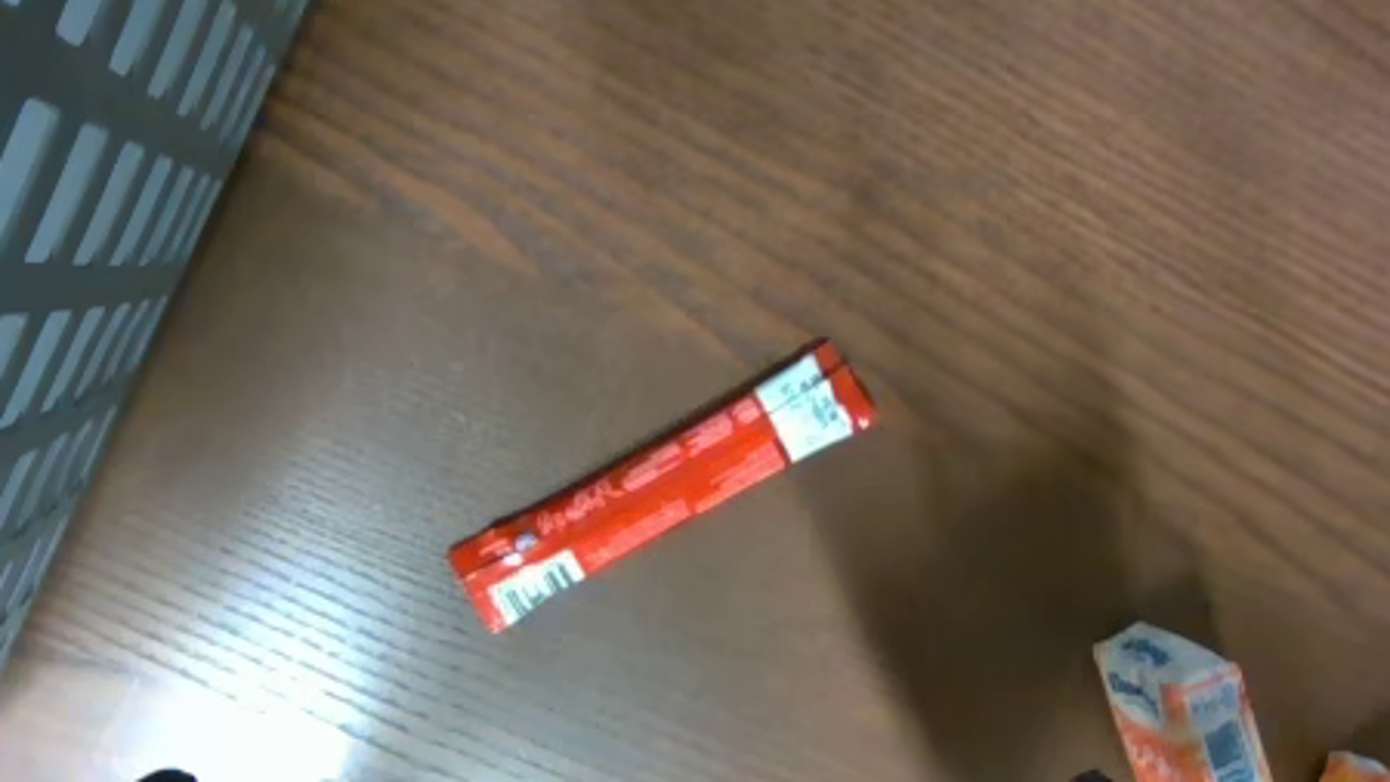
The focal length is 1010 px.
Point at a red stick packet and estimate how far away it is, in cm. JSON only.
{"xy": [801, 409], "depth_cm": 35.7}
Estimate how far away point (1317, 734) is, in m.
0.407
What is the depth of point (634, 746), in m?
0.379
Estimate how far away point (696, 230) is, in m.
0.352
